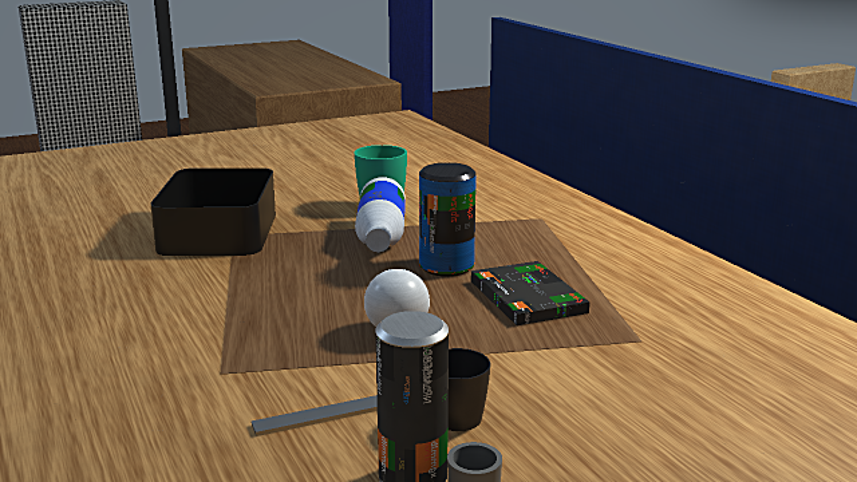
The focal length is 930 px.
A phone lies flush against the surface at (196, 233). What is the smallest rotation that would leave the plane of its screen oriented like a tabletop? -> 90°
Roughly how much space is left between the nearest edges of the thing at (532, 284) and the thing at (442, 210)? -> 0.02 metres
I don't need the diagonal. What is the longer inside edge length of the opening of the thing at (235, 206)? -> 0.16 metres
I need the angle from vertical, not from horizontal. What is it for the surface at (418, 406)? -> 0°
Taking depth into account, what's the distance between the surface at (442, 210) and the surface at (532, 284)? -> 0.13 metres
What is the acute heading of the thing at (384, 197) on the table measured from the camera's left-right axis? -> 89°
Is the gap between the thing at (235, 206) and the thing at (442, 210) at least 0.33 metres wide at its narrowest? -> nope
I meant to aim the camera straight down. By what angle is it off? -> 69°
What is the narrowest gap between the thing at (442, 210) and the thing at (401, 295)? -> 0.11 metres
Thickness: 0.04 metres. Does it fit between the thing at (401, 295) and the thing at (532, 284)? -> yep
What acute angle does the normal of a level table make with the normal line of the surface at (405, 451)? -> 90°
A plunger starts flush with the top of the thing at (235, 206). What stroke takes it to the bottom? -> 0.06 metres
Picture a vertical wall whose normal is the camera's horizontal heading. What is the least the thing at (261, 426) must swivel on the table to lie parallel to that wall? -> 22°
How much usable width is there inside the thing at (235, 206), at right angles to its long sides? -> 0.13 metres
